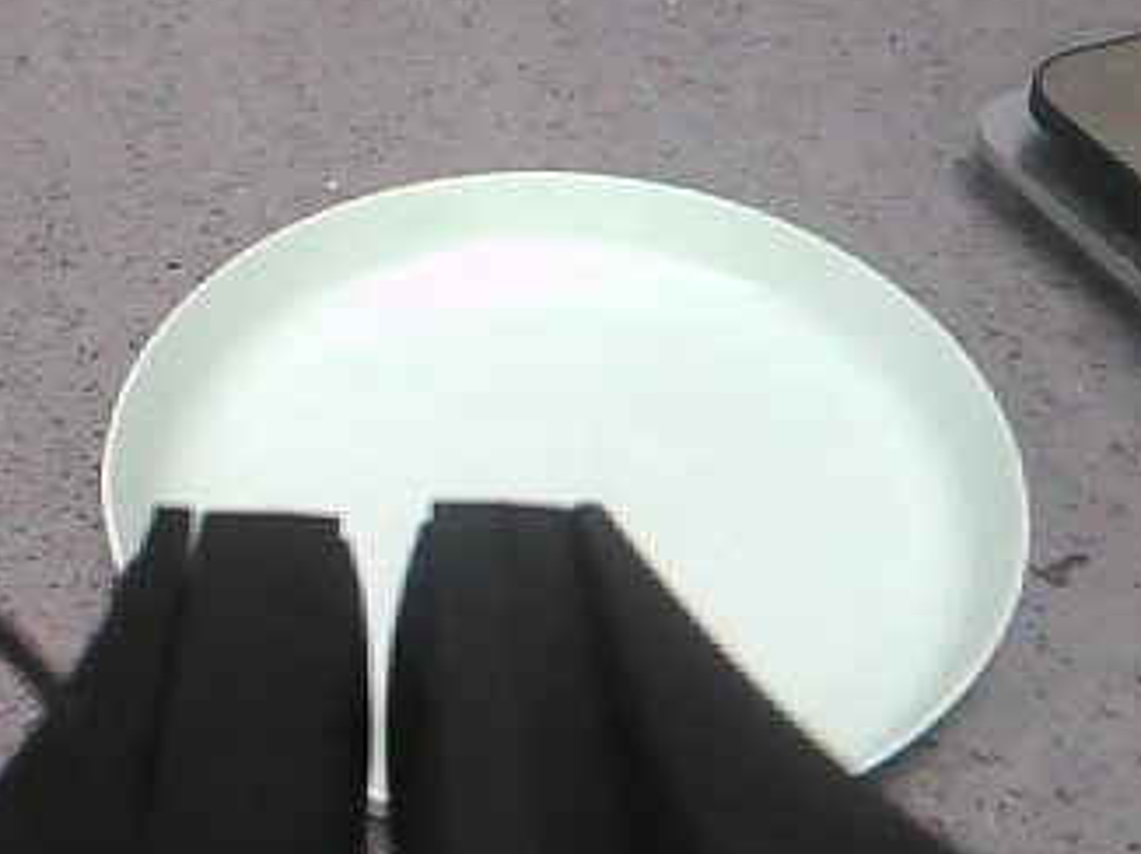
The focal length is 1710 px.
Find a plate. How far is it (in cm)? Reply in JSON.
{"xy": [652, 351], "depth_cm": 39.3}
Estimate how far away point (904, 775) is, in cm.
30.6
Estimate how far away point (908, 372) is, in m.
0.37
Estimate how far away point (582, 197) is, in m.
0.42
